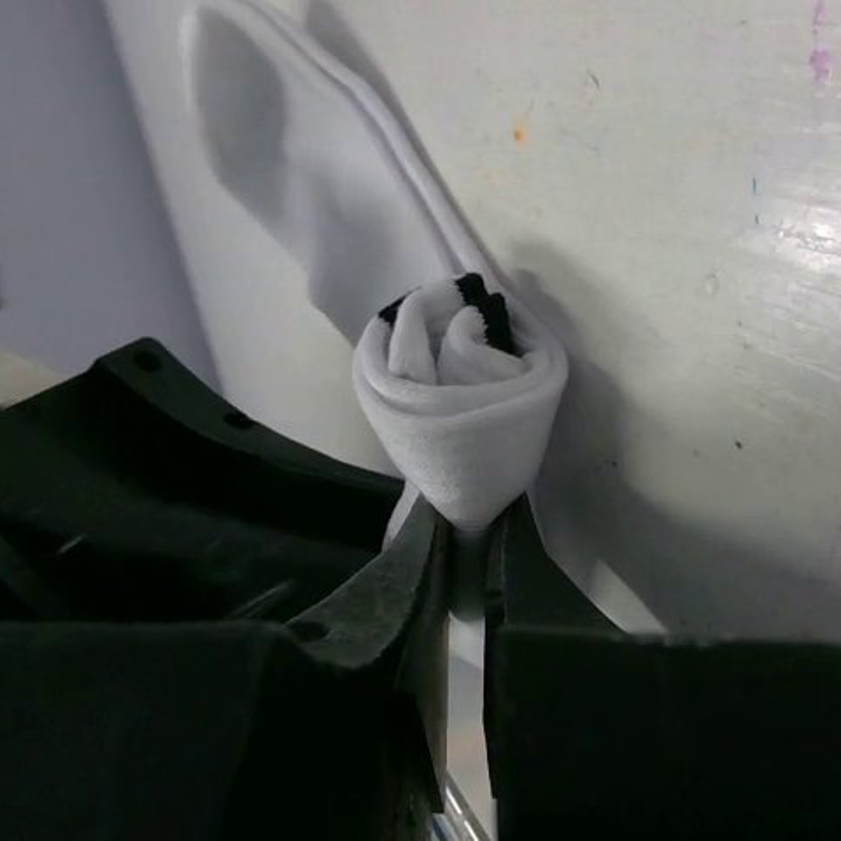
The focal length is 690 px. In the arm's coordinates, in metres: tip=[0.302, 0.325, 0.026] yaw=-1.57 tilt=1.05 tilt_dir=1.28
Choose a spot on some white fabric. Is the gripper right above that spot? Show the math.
White fabric: pixel (303, 144)
Spot straight below the gripper: (539, 478)
Error right in the image ≈ -0.102 m
Error up in the image ≈ 0.052 m
Image right, in the arm's axes = (cos(yaw), sin(yaw)) = (cos(-1.57), sin(-1.57)) = (0.001, -1.000)
Image up, in the arm's axes = (-sin(yaw), cos(yaw)) = (1.000, 0.001)
Move = error right × image right + error up × image up = -0.102 × (0.001, -1.000) + 0.052 × (1.000, 0.001) = (0.052, 0.102) m
Target = tip + move = (0.302, 0.325) + (0.052, 0.102) = (0.354, 0.427) m
Distance to move = √(0.052² + 0.102²) = 0.114 m
Lined up (within 0.02 m)? 0.114 ≥ 0.02, so no
